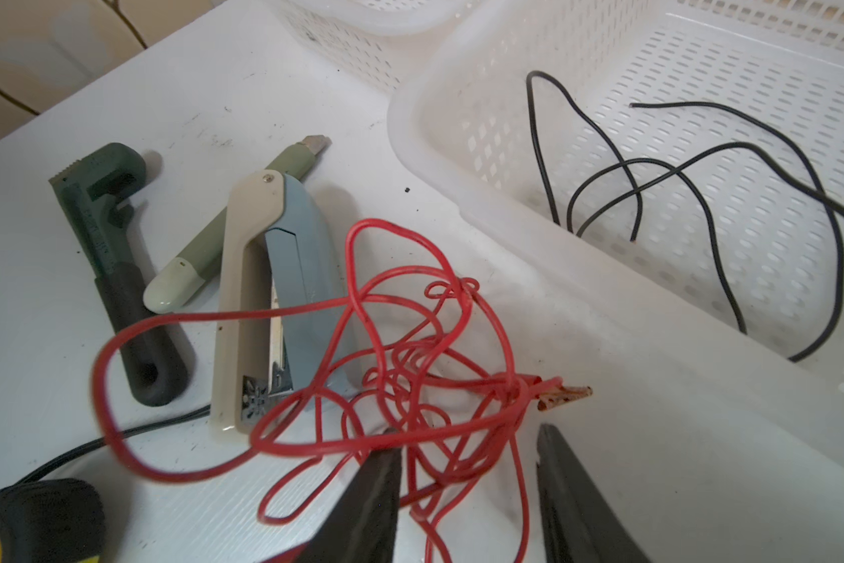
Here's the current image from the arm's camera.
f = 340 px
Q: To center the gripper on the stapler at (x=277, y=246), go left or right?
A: left
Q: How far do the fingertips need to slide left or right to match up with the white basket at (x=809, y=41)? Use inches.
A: right: 10.9 inches
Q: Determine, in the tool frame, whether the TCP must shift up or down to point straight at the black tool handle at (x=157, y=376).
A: down
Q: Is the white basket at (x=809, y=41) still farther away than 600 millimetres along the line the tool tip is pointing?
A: no
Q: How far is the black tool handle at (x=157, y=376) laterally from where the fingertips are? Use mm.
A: left: 187 millimetres
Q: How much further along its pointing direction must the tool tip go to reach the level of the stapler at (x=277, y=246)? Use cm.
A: 12.4 centimetres
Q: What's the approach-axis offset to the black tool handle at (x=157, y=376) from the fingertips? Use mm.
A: 92 millimetres
